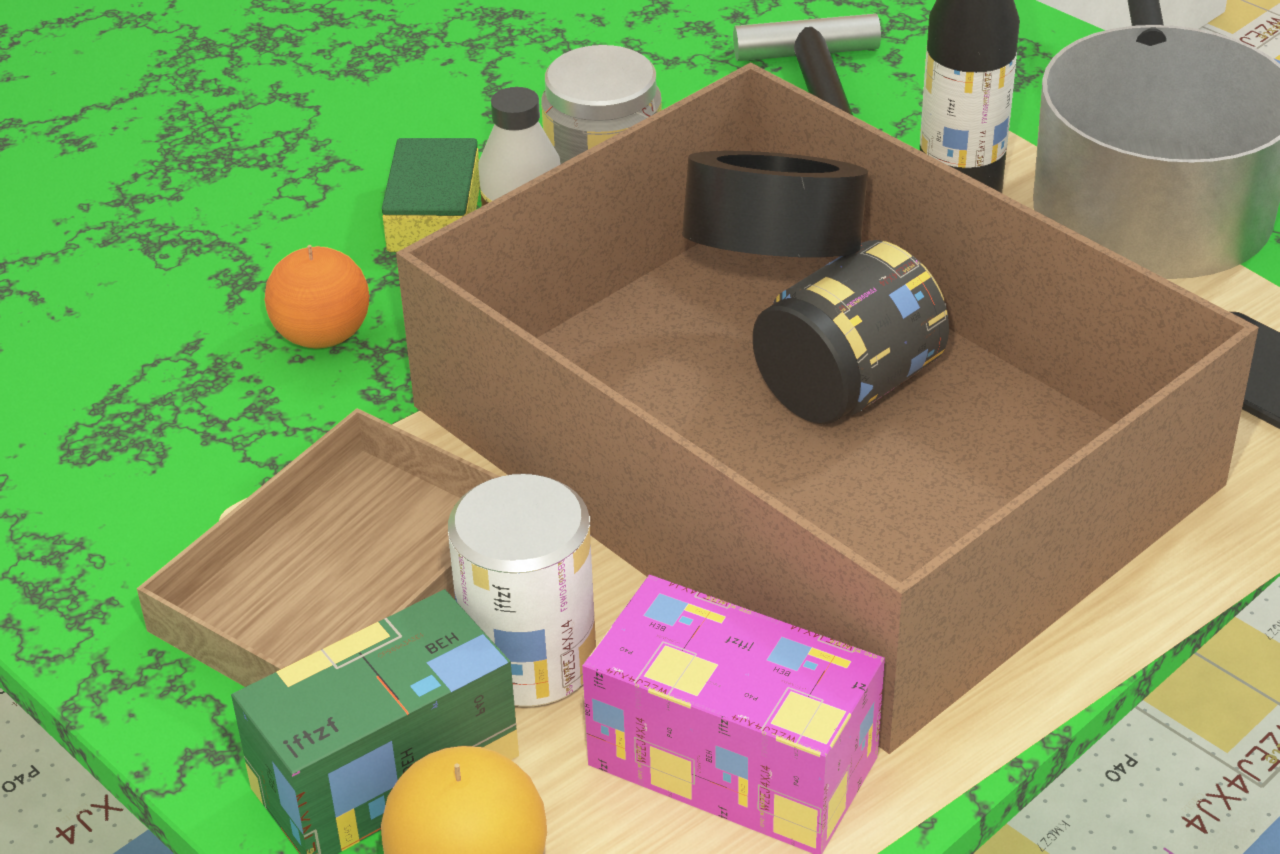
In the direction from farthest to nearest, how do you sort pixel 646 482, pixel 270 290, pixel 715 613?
pixel 270 290 > pixel 646 482 > pixel 715 613

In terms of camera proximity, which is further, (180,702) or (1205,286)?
(1205,286)

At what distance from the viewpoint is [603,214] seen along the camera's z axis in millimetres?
1417

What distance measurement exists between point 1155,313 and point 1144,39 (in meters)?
0.329

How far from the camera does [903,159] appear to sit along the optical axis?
4.533 ft

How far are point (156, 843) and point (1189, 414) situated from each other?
1.139m

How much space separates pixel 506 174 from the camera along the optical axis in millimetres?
1377

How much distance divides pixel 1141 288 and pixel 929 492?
17.2 centimetres

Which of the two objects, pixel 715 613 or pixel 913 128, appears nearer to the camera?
pixel 715 613

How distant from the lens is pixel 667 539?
1.227 metres

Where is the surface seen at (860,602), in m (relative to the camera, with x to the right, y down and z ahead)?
(0.112, 0.089, 1.112)

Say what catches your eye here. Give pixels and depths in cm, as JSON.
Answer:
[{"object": "box", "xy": [371, 719], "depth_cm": 108.8}, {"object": "jar", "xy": [851, 332], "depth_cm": 130.5}]

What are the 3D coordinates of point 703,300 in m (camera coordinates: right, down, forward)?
(0.042, -0.084, 1.455)

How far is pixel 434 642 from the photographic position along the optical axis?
3.696 ft

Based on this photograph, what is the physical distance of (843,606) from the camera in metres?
1.126

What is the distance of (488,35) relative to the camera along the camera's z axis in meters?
1.724

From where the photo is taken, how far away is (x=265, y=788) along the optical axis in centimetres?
112.3

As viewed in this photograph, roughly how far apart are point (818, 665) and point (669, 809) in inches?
4.43
